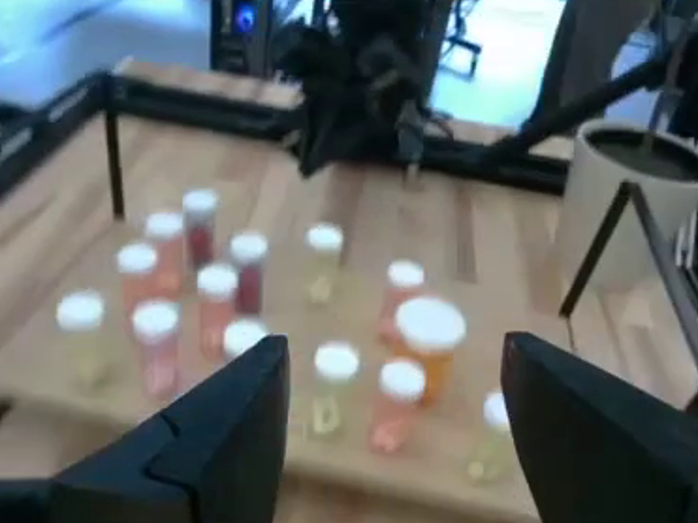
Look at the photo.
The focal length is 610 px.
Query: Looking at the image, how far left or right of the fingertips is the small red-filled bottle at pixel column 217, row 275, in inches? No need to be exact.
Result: left: 4
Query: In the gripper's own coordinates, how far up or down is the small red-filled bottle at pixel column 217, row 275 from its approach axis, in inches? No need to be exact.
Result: down: 4
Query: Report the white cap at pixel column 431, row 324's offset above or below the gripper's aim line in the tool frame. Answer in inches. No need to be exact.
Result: down: 5
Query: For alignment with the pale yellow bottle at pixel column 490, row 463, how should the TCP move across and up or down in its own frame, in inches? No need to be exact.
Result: right: 3; down: 8
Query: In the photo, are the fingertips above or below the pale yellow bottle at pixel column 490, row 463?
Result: Above
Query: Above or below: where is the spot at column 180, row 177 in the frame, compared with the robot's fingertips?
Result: Above
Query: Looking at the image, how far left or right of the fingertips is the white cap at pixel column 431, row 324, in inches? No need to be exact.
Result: right: 2
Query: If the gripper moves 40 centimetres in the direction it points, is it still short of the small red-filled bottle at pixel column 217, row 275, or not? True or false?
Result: False
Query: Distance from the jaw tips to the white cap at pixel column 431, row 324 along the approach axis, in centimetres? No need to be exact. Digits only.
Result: 25
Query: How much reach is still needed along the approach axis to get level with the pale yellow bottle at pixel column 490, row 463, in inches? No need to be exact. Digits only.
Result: 9
